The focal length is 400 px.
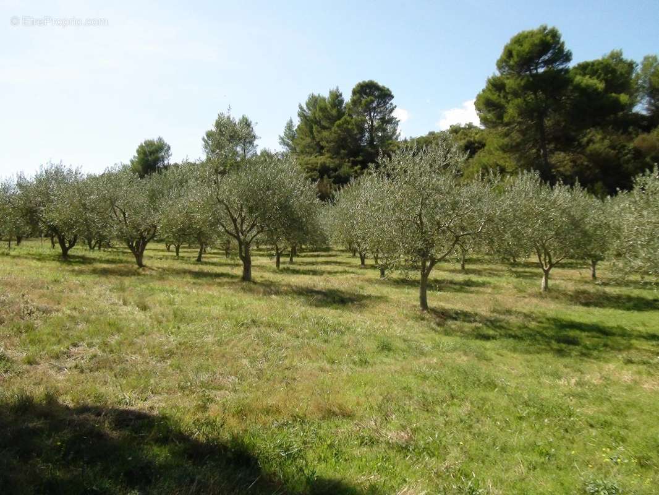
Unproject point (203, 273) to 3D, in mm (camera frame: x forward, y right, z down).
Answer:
(32062, -10128, 2115)

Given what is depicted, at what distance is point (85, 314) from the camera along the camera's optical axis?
542 inches

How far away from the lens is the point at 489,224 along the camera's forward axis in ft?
73.7

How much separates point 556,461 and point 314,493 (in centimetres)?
511

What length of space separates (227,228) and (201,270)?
6.14m

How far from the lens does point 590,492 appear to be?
668cm

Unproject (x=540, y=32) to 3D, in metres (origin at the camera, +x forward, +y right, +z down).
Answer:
(55.66, 29.50, -30.02)

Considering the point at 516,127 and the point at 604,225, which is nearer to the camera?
the point at 604,225

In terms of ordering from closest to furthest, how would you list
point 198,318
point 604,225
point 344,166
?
point 198,318
point 604,225
point 344,166

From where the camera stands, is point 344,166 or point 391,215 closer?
point 391,215

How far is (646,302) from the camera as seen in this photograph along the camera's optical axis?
29109 mm

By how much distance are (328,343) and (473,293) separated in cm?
1864

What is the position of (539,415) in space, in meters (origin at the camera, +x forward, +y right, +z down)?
(9.95, 5.24, 4.19)

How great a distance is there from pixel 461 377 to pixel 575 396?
3268 mm

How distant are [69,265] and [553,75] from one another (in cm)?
6152

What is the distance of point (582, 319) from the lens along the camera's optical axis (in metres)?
23.4

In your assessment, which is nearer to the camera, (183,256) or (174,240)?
(174,240)

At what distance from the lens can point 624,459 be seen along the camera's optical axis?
7.97 metres

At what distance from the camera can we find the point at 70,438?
6.19 m

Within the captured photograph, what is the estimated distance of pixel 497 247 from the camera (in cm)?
2258

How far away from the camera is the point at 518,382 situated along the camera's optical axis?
12.8 metres

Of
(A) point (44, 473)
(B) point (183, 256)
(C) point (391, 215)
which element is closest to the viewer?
(A) point (44, 473)

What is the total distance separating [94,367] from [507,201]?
999 inches
